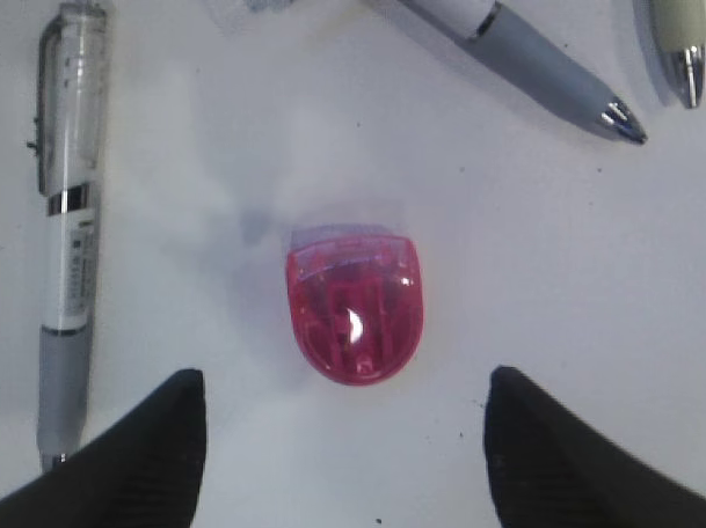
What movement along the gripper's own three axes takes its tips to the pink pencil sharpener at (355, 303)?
0.3 cm to the right, then 0.7 cm up, then 3.7 cm forward.

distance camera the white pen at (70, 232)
15.1 cm.

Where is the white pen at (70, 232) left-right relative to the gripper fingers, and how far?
7.3 cm to the left.

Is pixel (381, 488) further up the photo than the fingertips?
No.

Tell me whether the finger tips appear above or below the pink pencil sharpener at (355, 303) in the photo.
Below.

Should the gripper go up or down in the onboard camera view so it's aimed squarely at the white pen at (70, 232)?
Up.

